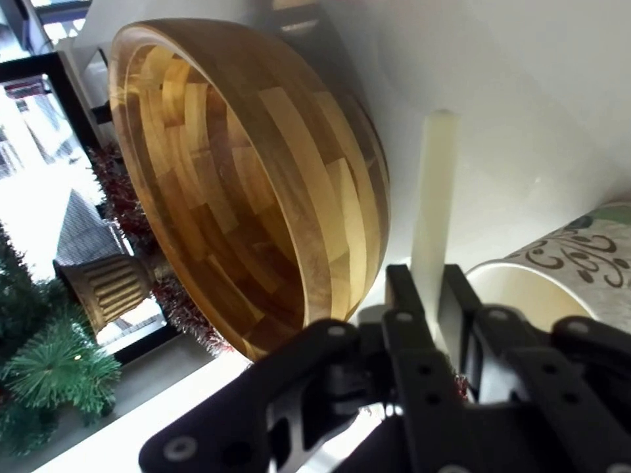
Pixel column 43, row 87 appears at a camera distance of 97.1 centimeters.
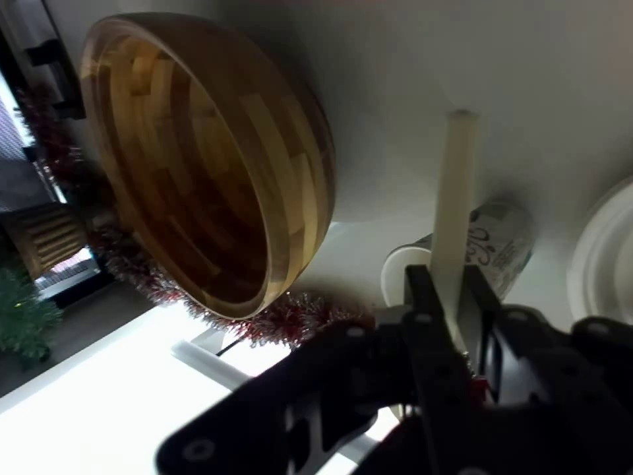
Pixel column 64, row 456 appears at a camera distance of 83.5 centimeters.
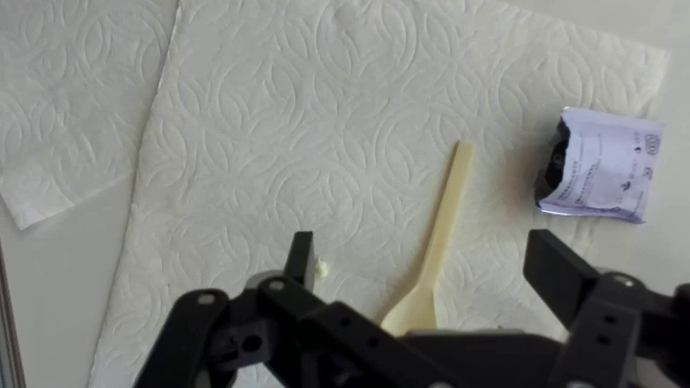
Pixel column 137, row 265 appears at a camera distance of 25.5 centimeters.
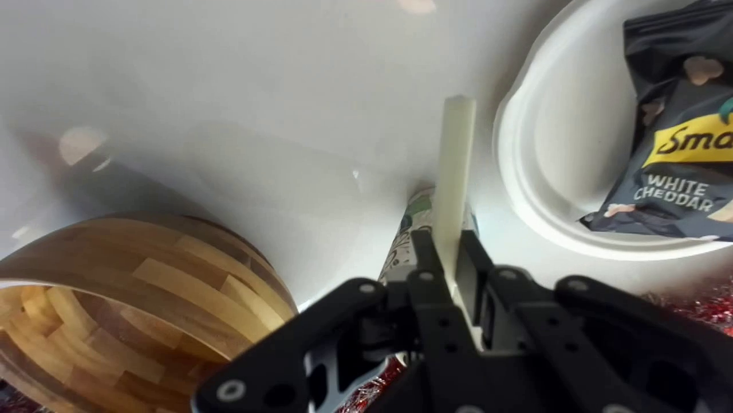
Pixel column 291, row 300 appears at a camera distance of 40.4 centimeters.
